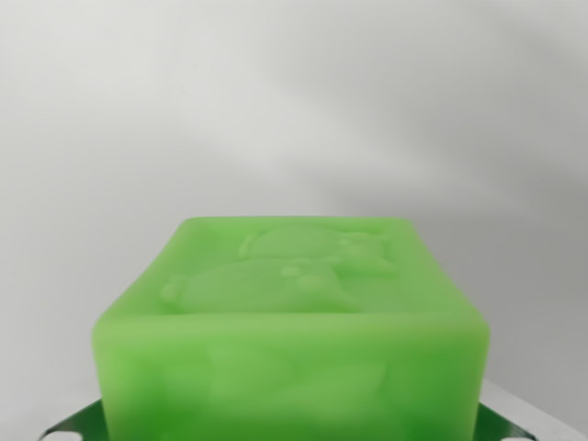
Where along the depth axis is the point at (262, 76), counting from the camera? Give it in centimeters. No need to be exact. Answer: 18 centimeters
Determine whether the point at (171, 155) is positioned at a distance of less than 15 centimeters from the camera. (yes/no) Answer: No
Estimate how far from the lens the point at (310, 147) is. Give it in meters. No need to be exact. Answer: 0.19 meters
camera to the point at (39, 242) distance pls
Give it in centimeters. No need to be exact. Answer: 20 centimeters
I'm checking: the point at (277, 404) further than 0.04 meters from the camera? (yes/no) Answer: Yes
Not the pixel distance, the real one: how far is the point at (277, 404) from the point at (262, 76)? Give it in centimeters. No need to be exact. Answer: 14 centimeters
